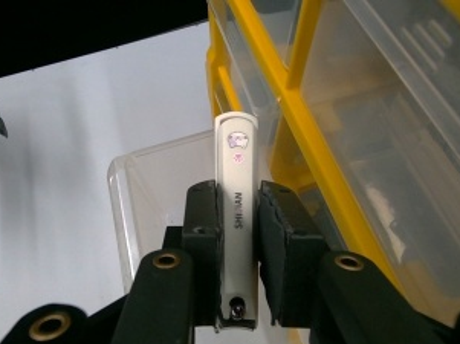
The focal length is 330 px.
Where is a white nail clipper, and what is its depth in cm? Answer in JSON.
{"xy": [237, 124], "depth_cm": 9.1}
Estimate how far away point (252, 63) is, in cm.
19.8
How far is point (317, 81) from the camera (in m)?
0.146
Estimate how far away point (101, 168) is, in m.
0.409
